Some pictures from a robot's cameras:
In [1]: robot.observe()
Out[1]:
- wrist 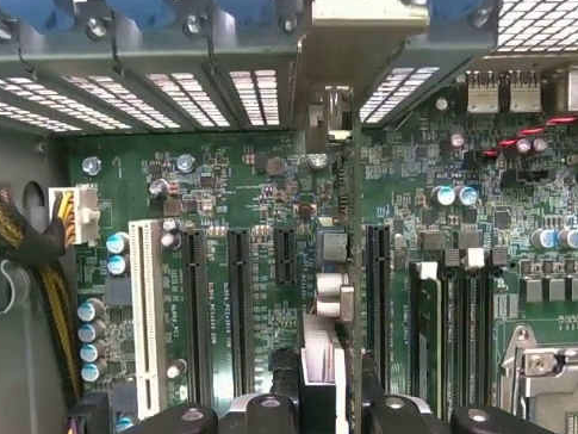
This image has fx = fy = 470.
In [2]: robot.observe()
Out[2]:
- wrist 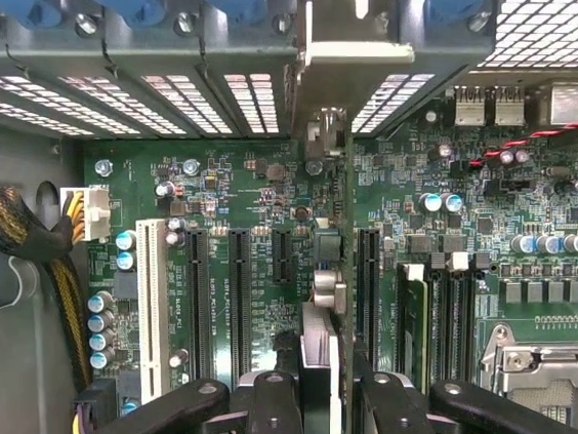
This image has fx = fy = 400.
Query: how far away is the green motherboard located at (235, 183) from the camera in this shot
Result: roughly 193 millimeters
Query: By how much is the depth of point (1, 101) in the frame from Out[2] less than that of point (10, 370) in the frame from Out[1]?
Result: 51 millimeters
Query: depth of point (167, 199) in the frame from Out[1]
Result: roughly 208 millimeters
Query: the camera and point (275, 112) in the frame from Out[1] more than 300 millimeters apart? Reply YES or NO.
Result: NO
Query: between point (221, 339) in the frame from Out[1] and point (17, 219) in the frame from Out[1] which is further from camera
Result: point (221, 339) in the frame from Out[1]
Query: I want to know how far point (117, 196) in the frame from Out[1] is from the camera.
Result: roughly 209 millimeters
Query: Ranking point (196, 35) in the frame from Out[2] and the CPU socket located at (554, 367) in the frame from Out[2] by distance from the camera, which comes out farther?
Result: the CPU socket located at (554, 367) in the frame from Out[2]
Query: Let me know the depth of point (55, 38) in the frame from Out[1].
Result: roughly 100 millimeters
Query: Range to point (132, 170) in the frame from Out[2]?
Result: roughly 194 millimeters
